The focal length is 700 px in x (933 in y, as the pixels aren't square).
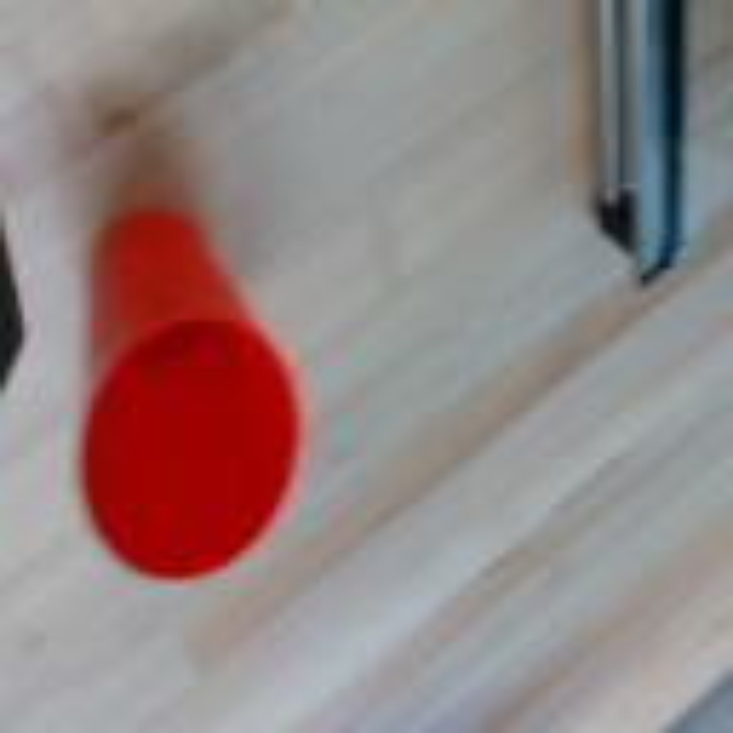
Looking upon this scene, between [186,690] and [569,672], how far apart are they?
0.316 meters

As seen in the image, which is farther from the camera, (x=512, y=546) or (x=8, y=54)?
(x=512, y=546)

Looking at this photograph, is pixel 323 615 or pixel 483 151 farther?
pixel 323 615

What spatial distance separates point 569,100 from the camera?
1.148 feet

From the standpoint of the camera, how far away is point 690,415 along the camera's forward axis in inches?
19.66

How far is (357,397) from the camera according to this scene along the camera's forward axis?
1.209 feet

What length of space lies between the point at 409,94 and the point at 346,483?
6.34 inches

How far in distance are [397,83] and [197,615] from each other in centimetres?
23.1

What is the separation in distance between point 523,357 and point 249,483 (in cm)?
19.7

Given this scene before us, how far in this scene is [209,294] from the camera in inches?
9.06

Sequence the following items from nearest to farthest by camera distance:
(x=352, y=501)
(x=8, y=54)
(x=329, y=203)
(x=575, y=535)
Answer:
(x=8, y=54) → (x=329, y=203) → (x=352, y=501) → (x=575, y=535)

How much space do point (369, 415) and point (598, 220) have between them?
0.485 feet

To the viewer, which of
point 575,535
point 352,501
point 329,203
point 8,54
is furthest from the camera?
point 575,535

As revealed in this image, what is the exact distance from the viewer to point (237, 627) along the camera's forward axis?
1.303 feet

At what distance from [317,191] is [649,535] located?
1.185 feet

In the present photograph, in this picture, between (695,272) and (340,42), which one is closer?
(340,42)

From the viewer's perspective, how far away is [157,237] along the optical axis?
0.263m

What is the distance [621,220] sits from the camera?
0.373 metres

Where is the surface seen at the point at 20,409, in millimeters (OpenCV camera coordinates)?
(-143, 14, 294)

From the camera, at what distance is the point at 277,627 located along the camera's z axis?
1.347 ft

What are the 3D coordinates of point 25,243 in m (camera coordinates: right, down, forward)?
(-0.129, -0.034, 0.270)

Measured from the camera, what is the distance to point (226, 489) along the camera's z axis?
0.272m

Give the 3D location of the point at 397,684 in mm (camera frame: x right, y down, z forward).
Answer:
(21, 162, 481)
